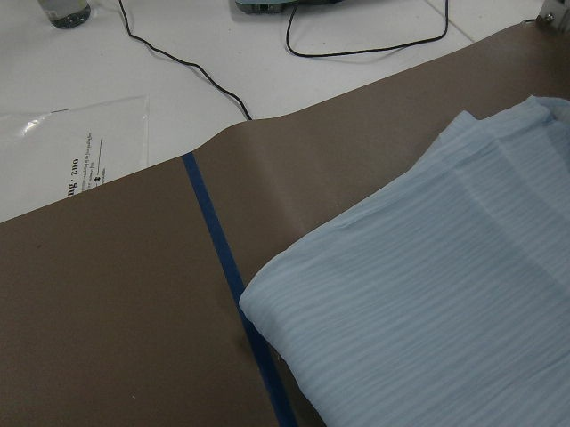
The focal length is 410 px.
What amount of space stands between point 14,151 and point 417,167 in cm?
50.5

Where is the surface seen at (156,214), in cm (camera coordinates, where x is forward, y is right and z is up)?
(33.4, -10.4, 0.1)

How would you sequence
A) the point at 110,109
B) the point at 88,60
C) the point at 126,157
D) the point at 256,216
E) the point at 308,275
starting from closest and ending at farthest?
the point at 308,275, the point at 256,216, the point at 126,157, the point at 110,109, the point at 88,60

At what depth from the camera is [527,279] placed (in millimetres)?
273

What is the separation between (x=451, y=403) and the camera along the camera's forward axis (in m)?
0.234

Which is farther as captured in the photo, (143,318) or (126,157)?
(126,157)

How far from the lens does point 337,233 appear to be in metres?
0.290

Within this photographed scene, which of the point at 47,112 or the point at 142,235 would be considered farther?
the point at 47,112

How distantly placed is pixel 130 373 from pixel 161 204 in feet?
0.433

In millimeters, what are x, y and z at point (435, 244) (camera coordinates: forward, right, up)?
(297, 108, -20)

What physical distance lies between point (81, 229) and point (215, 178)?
4.51 inches

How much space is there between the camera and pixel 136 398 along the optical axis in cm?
26.0

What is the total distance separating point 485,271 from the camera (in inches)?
11.04

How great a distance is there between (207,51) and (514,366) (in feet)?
1.818

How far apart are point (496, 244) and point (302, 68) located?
0.377m

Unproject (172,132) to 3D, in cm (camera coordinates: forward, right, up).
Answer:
(52.9, -14.4, 10.7)

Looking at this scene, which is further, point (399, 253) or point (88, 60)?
point (88, 60)

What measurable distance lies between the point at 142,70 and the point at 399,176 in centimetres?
45.3

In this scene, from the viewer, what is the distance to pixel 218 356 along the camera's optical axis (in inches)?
10.60

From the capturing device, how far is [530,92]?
1.186 feet

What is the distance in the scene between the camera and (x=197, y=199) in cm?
33.7

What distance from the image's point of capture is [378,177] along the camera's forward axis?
33.2 cm

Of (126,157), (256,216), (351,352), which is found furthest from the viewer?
(126,157)
